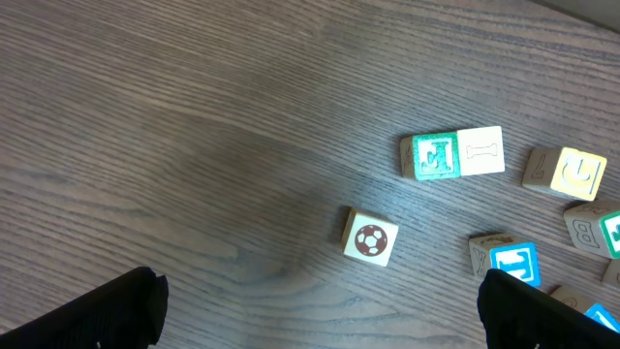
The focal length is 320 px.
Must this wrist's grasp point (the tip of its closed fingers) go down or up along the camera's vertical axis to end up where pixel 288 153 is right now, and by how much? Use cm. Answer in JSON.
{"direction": "up", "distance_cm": 5.1}

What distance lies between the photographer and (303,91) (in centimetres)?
24.0

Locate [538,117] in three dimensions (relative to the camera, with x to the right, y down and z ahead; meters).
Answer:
(0.174, -0.044, 0.238)

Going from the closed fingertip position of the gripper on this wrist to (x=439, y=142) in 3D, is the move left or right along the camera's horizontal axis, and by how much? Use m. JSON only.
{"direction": "right", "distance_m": 0.086}

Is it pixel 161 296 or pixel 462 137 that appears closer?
pixel 161 296

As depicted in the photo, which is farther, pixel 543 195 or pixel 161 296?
pixel 543 195

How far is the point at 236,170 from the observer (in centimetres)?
24.2

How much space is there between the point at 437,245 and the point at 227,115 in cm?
19.0

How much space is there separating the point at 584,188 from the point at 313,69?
0.671 feet

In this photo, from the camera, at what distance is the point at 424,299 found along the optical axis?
0.794ft

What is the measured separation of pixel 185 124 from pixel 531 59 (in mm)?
269

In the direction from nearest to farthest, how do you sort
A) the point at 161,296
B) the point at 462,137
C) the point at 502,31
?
1. the point at 161,296
2. the point at 462,137
3. the point at 502,31

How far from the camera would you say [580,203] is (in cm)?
23.8

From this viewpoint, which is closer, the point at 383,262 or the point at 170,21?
the point at 383,262

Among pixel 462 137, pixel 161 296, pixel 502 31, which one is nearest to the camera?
pixel 161 296

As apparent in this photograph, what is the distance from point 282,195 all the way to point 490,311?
0.570 feet

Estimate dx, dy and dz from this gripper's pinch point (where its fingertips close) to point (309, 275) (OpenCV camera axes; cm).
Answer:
(0.0, 4.3, 14.7)

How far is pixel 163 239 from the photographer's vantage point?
0.243 meters

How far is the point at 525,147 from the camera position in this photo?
0.783 feet

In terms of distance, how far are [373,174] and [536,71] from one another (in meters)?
0.147

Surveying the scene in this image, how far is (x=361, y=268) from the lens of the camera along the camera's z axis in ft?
0.794

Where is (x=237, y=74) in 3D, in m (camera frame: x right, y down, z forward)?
(-0.056, -0.078, 0.240)

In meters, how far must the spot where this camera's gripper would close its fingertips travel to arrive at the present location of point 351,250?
0.121

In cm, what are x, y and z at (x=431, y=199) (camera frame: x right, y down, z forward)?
(9.2, 1.8, 24.0)

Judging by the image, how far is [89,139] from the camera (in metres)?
0.243

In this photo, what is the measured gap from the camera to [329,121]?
24.0cm

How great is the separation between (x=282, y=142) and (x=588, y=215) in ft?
0.735
